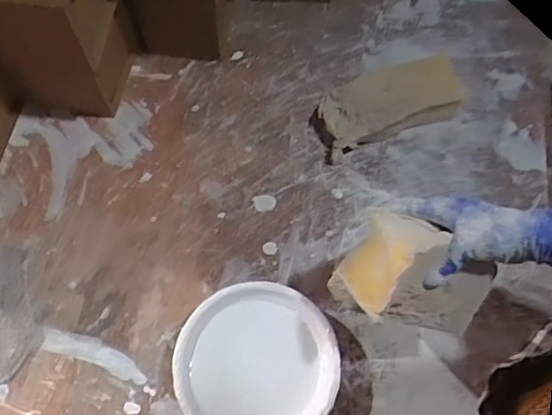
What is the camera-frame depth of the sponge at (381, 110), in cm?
74.2
